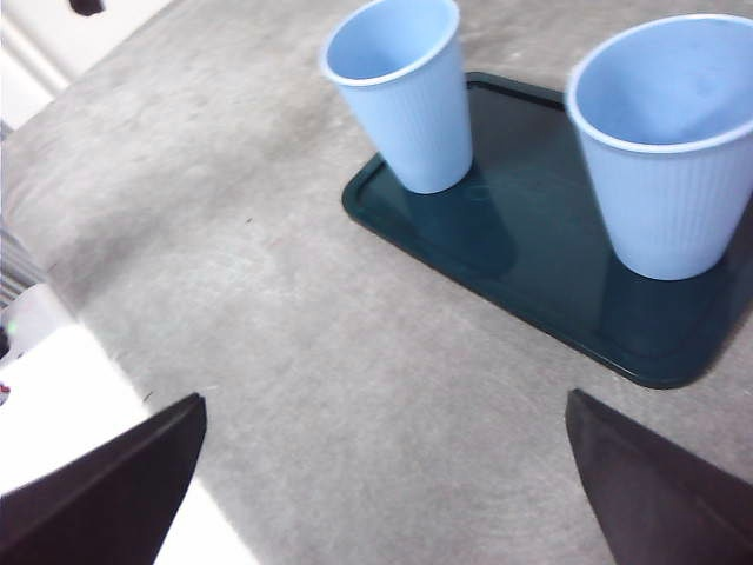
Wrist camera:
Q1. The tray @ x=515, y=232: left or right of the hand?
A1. right

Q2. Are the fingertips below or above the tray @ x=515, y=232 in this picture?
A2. below

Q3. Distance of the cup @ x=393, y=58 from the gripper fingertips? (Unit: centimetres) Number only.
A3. 29.2

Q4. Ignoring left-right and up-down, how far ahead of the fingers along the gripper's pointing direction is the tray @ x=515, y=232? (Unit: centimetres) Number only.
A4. 22.3

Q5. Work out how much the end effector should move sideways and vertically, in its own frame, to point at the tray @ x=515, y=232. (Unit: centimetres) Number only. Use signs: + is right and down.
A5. 8.2, 2.2

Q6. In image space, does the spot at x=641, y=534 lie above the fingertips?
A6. no

